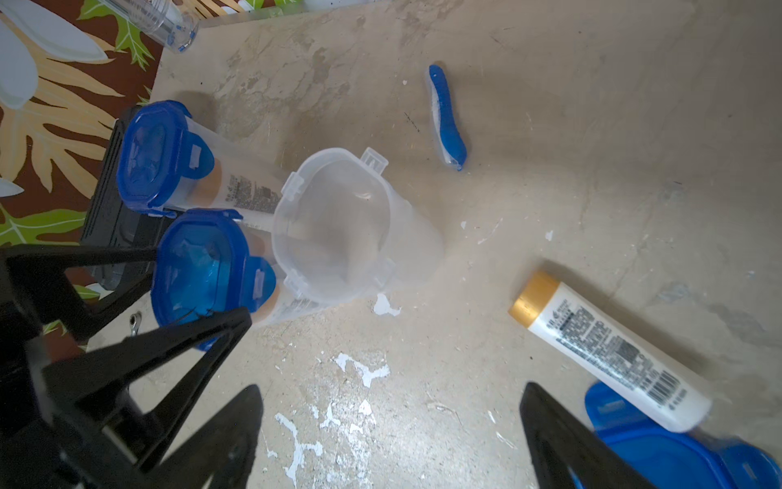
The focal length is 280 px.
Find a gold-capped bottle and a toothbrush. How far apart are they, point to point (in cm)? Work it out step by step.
Gold-capped bottle: pixel (610, 347), depth ≈ 18.9 cm
Toothbrush: pixel (446, 113), depth ≈ 26.8 cm
Difference across the image ≈ 20.8 cm
Depth difference = 26.8 − 18.9 = 7.9 cm
Straight-line distance = √(difference across the image² + depth difference²) = √(20.8² + 7.9²) = 22.2 cm
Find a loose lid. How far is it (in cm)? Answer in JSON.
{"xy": [660, 453], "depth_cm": 18.8}
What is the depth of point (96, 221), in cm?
40.4
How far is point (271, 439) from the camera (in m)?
0.32
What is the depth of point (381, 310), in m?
0.28
